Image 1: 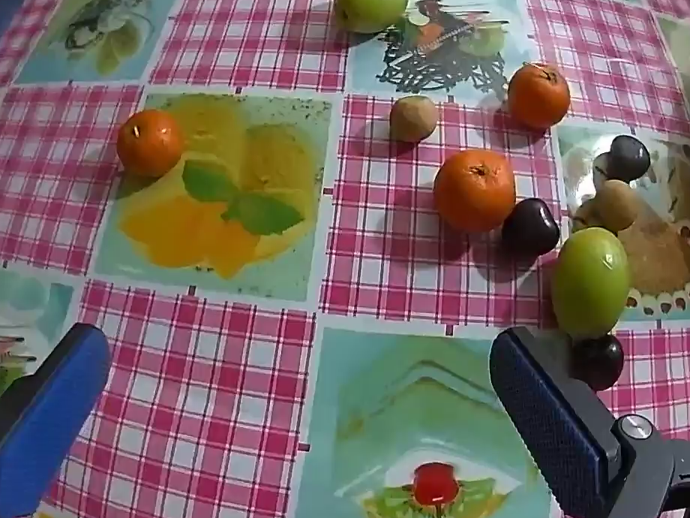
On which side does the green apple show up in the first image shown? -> right
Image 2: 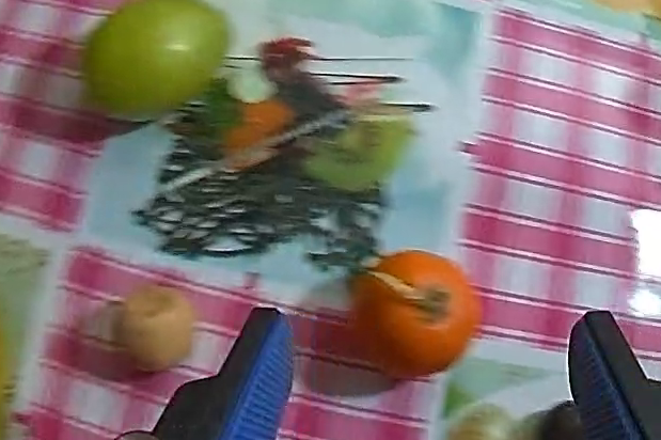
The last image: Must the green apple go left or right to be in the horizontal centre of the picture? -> right
